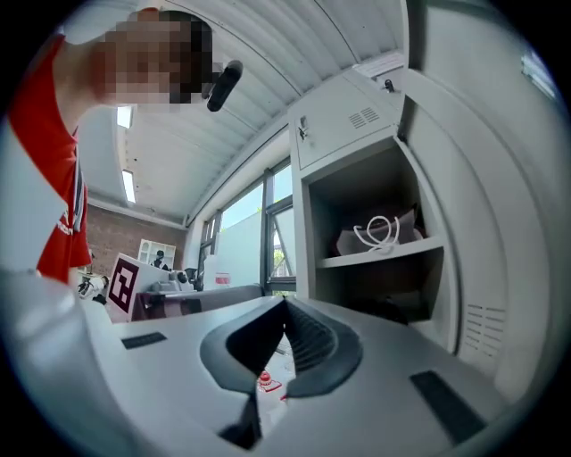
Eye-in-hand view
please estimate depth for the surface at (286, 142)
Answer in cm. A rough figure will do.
About 144 cm.

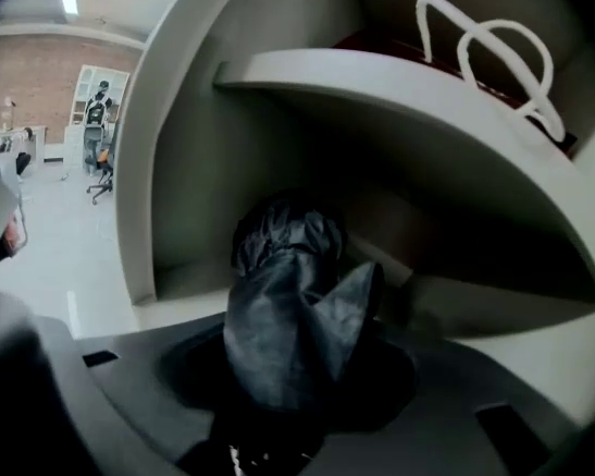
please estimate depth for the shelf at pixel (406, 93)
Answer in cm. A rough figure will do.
About 5 cm.

